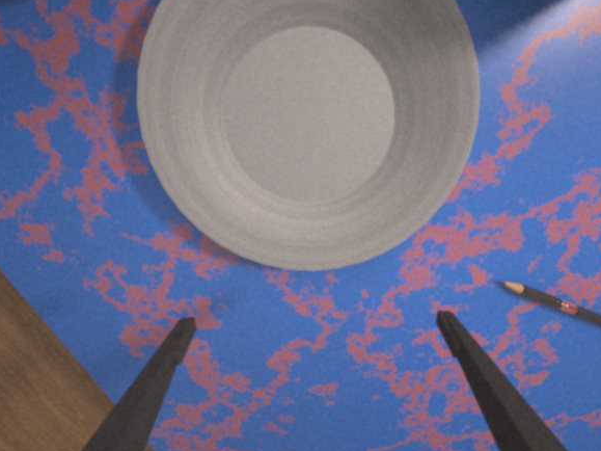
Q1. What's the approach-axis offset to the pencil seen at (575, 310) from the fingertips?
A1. roughly 85 millimeters

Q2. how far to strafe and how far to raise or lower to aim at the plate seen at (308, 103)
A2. left 2 millimeters; up 65 millimeters

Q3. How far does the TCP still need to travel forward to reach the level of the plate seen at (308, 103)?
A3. roughly 89 millimeters

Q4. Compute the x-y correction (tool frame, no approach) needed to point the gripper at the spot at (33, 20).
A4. left 138 millimeters; up 104 millimeters

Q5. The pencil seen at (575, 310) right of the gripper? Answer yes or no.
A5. yes

